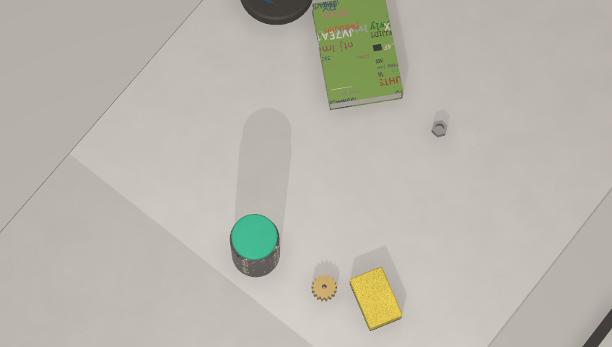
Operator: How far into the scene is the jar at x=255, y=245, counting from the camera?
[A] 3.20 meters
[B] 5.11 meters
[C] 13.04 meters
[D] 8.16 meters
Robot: [A]
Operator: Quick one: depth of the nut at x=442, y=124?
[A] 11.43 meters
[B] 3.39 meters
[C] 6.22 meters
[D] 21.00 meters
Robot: [B]
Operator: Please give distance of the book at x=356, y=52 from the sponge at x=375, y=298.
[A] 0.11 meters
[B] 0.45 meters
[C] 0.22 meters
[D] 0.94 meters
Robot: [B]
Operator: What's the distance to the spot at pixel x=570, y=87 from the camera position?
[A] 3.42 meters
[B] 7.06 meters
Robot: [A]
